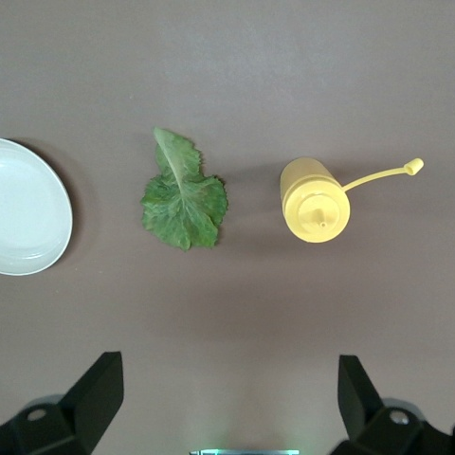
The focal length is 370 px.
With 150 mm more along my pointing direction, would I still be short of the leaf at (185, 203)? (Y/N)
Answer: Y
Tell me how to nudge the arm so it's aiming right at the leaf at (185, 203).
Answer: Move 84 mm to the left and 55 mm up to align with the leaf at (185, 203).
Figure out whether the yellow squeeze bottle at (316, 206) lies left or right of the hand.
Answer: The answer is right.
